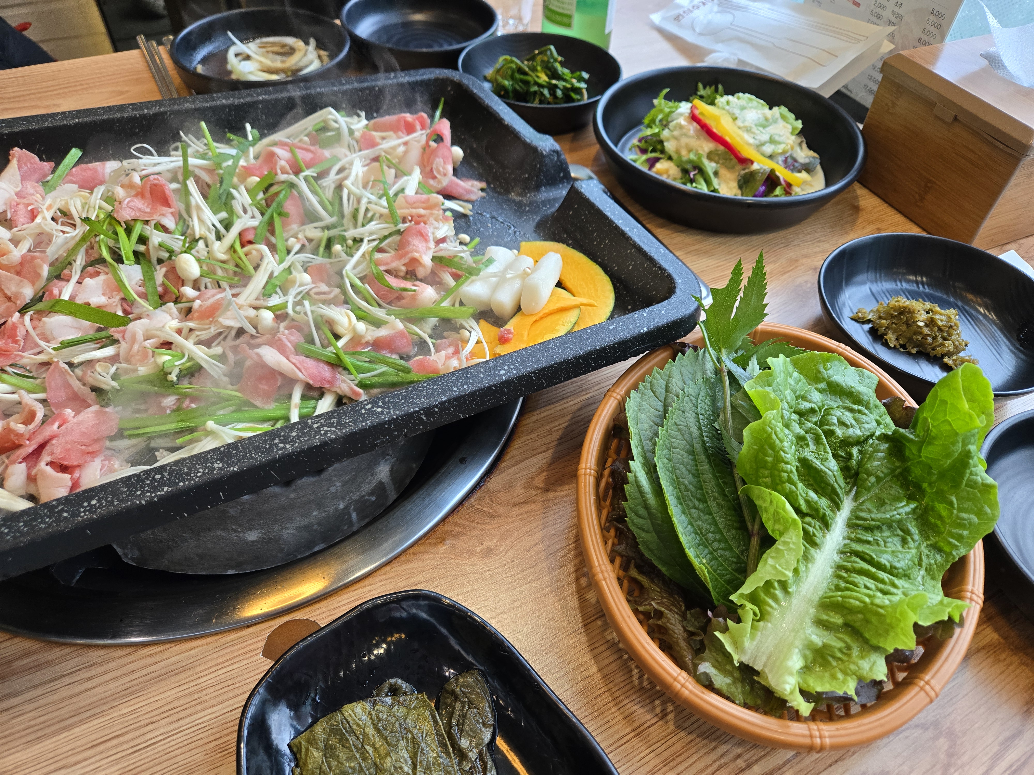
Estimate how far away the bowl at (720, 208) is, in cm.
51.4
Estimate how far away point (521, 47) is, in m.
0.560
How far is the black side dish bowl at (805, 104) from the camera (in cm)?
51.4
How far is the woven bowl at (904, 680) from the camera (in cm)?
31.0
